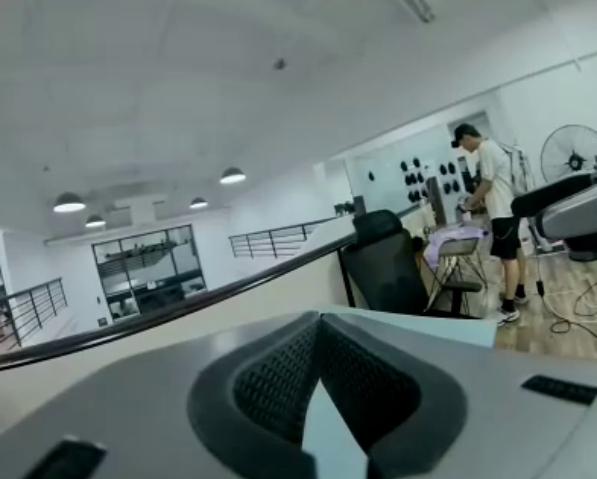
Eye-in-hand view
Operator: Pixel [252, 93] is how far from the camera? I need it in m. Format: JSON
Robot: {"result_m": 3.58}
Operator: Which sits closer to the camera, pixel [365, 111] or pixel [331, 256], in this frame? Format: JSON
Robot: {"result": "pixel [331, 256]"}
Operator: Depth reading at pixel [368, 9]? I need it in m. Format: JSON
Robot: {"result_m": 1.98}
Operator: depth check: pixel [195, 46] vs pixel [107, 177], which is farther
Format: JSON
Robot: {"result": "pixel [107, 177]"}
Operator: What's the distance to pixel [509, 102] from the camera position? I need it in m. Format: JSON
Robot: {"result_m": 1.80}
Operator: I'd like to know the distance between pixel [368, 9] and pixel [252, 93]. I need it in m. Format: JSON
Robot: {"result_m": 2.38}
